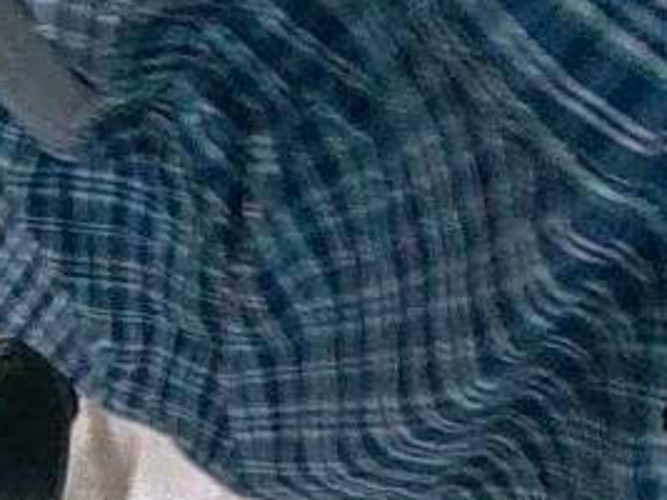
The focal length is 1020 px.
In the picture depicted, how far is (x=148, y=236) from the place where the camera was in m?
0.37

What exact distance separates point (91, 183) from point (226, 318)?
0.08 meters

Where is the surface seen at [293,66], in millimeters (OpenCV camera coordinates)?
(-11, -46, 265)

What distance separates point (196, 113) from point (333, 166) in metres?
0.05

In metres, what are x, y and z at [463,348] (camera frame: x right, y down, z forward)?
(0.034, 0.026, 0.265)

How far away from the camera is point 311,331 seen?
316mm

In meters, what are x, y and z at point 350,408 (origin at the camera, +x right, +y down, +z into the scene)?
(0.005, 0.051, 0.320)

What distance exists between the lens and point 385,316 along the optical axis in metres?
0.29

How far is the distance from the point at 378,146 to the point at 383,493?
0.14 m

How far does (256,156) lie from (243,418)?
0.367 ft

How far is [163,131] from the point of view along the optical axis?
0.31 metres

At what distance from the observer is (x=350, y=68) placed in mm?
256

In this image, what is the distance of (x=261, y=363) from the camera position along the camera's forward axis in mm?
340

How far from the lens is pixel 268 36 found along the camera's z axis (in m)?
0.26

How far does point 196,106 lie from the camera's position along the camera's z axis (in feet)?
0.97

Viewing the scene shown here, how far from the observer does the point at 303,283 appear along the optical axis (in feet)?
1.01
